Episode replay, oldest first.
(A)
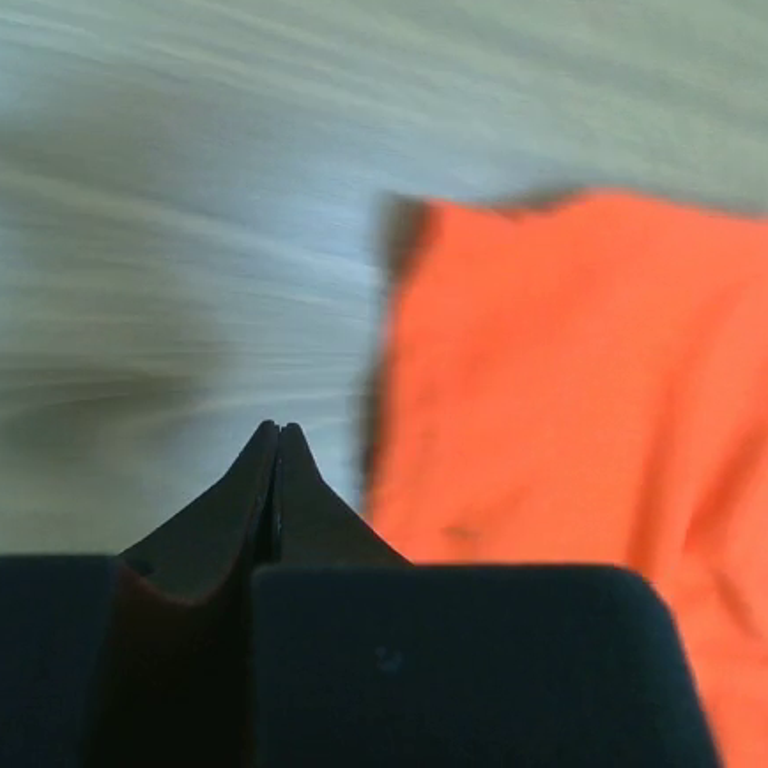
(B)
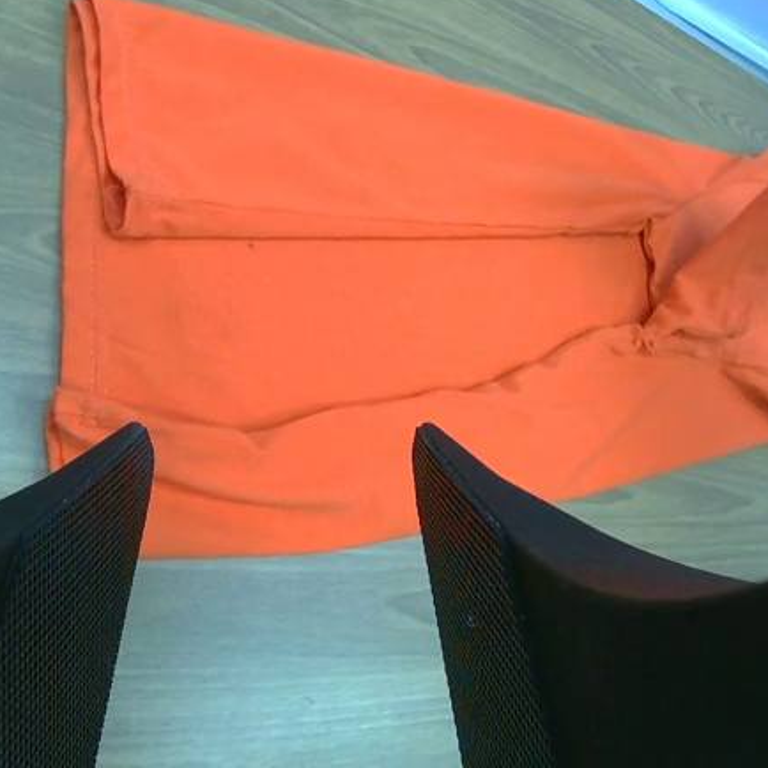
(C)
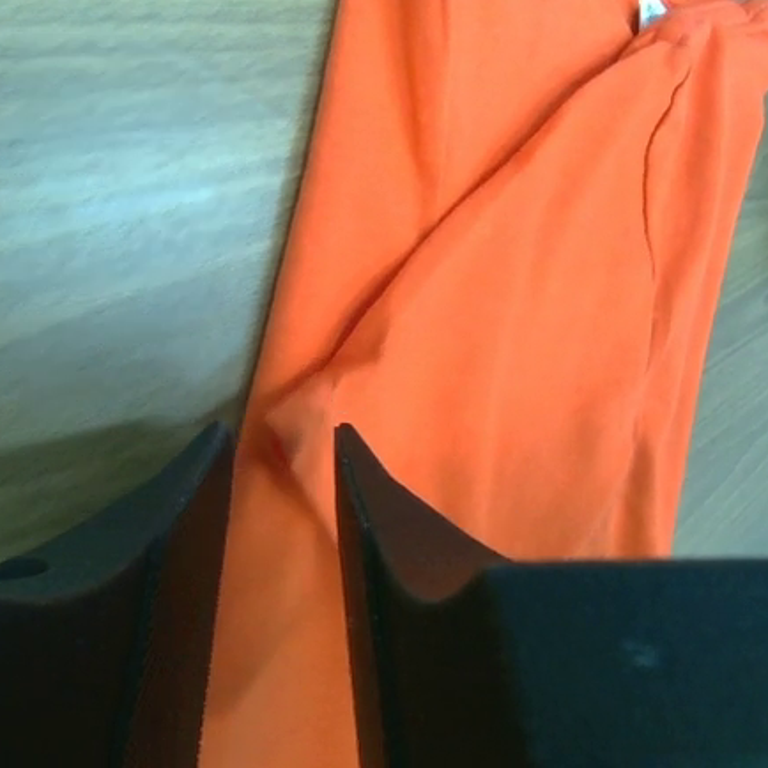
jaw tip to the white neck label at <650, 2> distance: 0.230 meters
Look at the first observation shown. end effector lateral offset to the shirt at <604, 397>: Right by 0.096 meters
